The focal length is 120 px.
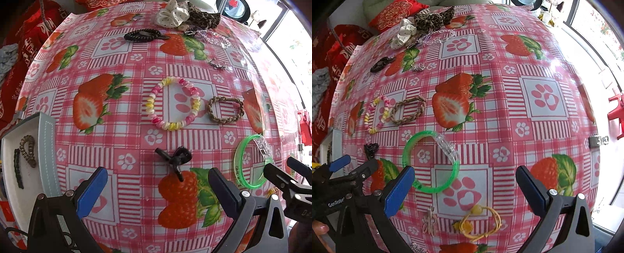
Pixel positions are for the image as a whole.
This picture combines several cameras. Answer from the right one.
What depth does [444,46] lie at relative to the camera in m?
0.190

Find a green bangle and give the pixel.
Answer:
[431, 161]

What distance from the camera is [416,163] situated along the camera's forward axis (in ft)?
0.490

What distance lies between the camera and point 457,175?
0.436ft

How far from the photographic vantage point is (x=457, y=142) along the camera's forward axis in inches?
5.74

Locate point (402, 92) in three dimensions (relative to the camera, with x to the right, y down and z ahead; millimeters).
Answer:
(-107, -70, 178)

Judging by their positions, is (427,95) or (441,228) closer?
(441,228)

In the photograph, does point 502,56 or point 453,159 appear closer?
point 453,159

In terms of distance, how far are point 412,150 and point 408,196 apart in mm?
69

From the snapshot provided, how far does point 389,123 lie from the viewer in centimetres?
16.9

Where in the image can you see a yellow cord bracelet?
(479, 221)

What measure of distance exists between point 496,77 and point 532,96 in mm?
59

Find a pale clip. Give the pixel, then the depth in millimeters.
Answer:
[430, 222], 129 millimeters

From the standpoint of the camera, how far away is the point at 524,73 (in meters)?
0.153

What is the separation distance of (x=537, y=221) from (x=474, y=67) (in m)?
0.244

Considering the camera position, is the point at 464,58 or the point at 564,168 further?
the point at 464,58

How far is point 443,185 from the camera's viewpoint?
0.125 metres

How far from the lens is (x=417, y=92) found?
0.173m

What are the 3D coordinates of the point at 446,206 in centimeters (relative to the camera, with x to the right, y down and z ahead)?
(-2.4, 9.5, 13.1)

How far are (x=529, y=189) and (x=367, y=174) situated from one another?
7.03 inches
